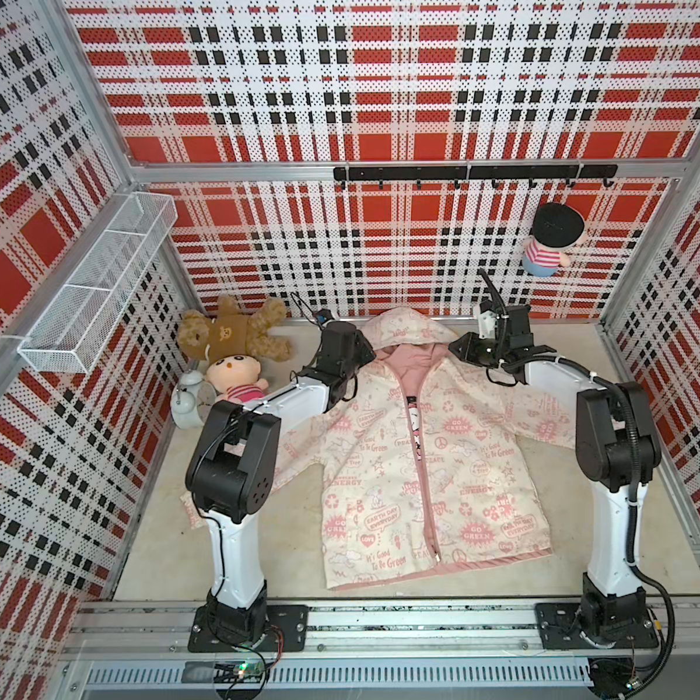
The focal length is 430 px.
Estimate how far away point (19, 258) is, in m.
0.66
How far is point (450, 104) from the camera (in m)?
0.83
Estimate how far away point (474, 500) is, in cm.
89.8
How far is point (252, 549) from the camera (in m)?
0.63
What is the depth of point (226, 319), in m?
1.12
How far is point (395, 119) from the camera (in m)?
0.85
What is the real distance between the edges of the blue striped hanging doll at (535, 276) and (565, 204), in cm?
16.8
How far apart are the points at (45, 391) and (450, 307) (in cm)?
96.9
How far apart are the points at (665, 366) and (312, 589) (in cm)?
94.3
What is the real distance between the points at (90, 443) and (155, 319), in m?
0.35
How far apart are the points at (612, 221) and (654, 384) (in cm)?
41.9
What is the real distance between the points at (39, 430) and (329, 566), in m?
0.54
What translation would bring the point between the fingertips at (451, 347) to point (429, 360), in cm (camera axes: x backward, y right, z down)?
-10.0, -4.4, 3.1
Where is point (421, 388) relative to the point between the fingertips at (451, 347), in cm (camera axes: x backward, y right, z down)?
-4.1, -6.9, 9.9
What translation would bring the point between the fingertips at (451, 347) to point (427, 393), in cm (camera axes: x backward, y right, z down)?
-4.0, -5.4, 11.2
